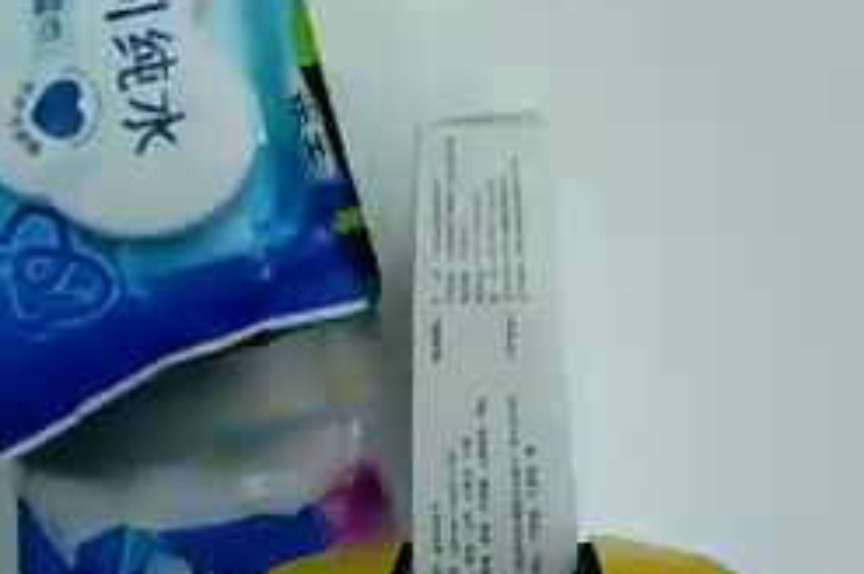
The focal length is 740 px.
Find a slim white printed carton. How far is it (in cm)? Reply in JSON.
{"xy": [494, 393], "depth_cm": 12.8}
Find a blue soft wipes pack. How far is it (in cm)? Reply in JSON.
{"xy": [117, 113], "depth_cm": 16.0}
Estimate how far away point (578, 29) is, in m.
0.234
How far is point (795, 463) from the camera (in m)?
0.213
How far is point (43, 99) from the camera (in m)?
0.155
